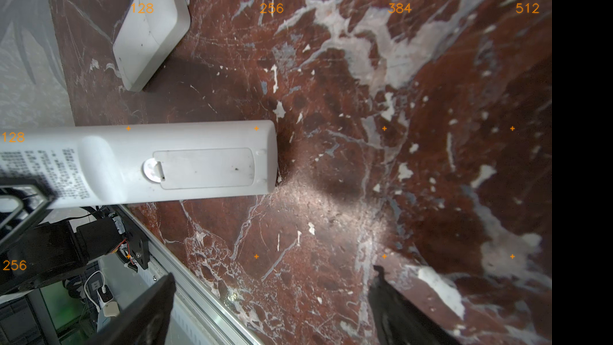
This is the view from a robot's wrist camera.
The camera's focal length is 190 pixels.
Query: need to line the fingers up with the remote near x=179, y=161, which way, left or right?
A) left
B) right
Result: A
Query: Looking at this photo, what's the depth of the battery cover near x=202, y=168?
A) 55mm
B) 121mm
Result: B
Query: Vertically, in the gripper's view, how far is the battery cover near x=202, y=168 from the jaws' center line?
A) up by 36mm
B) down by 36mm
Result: A
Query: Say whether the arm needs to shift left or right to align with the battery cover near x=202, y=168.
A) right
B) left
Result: B
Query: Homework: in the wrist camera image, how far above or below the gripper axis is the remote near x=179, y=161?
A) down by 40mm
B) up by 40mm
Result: B
